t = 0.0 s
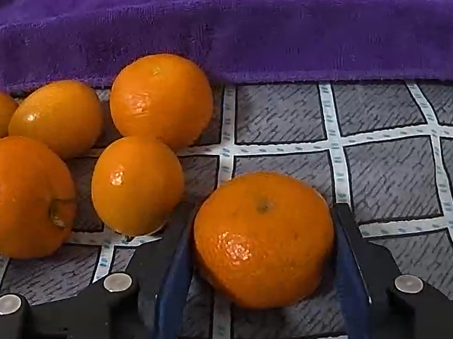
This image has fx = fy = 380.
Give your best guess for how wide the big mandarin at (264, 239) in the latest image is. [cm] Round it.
4
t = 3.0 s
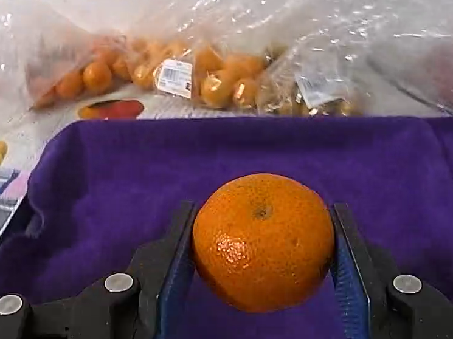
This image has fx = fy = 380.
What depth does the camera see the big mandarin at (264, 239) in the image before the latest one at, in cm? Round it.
9
